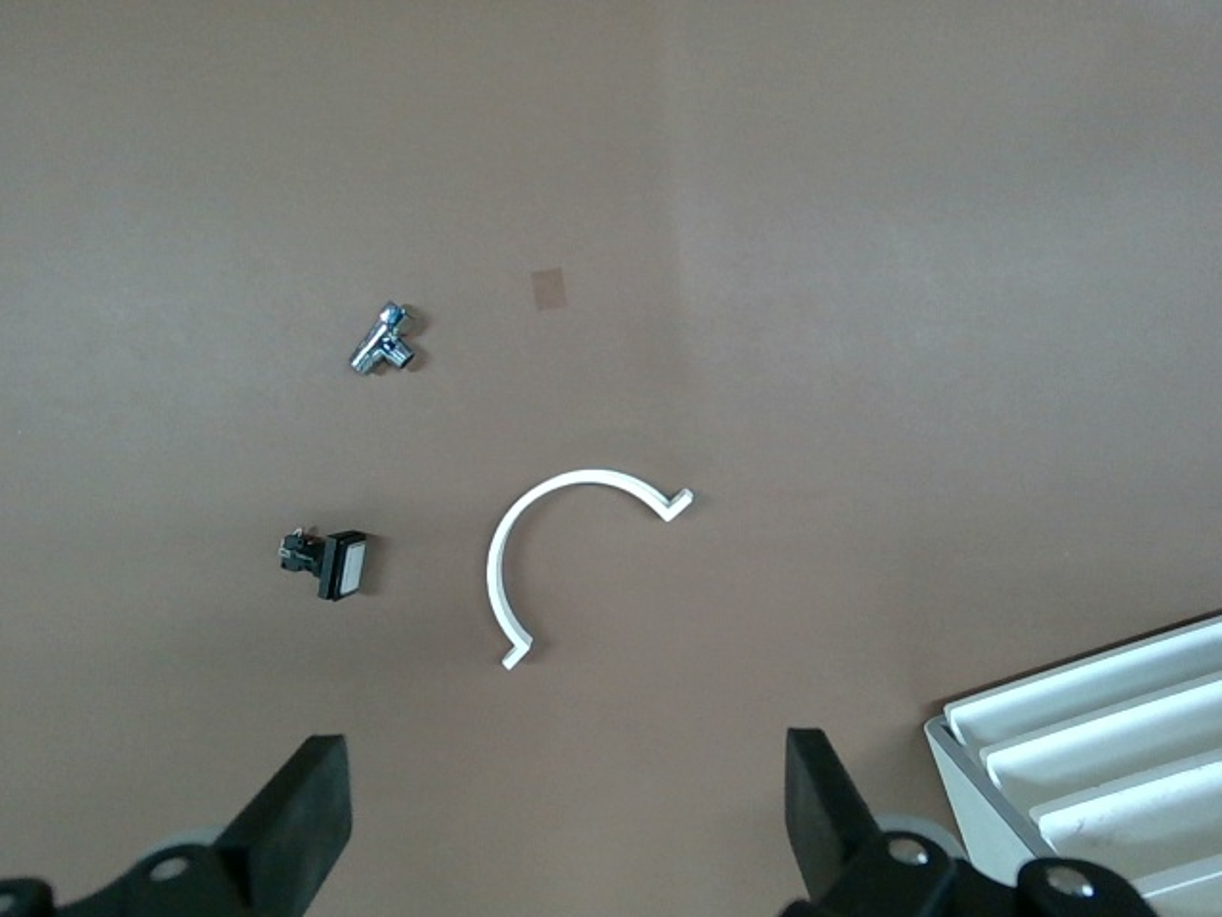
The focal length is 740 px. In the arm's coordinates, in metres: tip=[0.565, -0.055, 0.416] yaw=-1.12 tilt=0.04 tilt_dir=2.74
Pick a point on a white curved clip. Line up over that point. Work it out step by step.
White curved clip: pixel (596, 476)
Where the gripper would land: (621, 486)
Gap right in the picture ≈ -0.019 m
Gap up in the picture ≈ 0.007 m
Picture right, in the arm's axes = (cos(yaw), sin(yaw)) = (cos(-1.12), sin(-1.12)) = (0.436, -0.900)
Picture up, in the arm's axes = (-sin(yaw), cos(yaw)) = (0.900, 0.436)
Move = gap right × picture right + gap up × picture up = -0.019 × (0.436, -0.900) + 0.007 × (0.900, 0.436) = (-0.002, 0.020) m
Goal = tip + move = (0.565, -0.055) + (-0.002, 0.020) = (0.563, -0.035) m
Distance to move = √((-0.002)² + 0.020²) = 0.02010 m
Lined up before moving (within 0.02 m)? 0.02010 ≥ 0.02, so no
